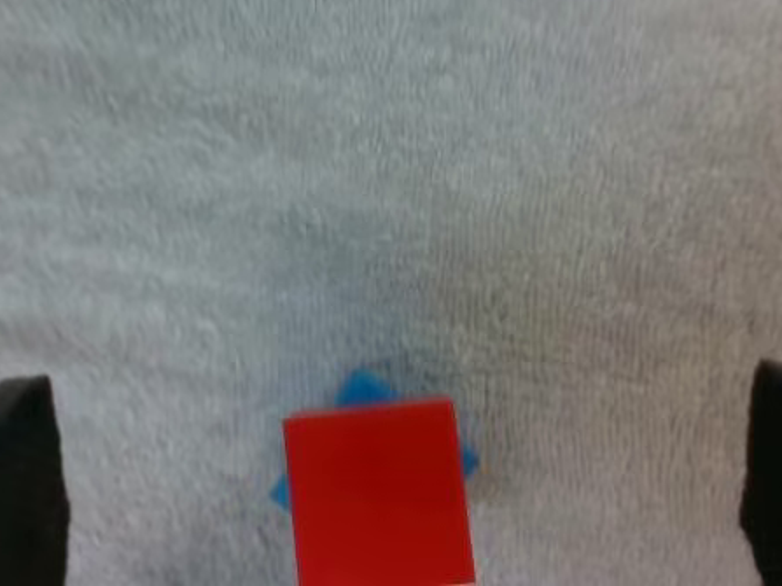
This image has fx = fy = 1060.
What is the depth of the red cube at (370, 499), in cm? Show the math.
Physical size ≈ 3.8 cm
Opposite edges: (293, 507), (463, 490)
Apparent size = √((463 − 293)² + (507 − 490)²) = 171 px
Depth = focal length × physical size ÷ apparent size = 1060 × 3.8 ÷ 171 = 23.6 cm
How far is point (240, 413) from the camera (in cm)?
31.2
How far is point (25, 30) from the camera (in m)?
0.319
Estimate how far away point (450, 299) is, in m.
0.314
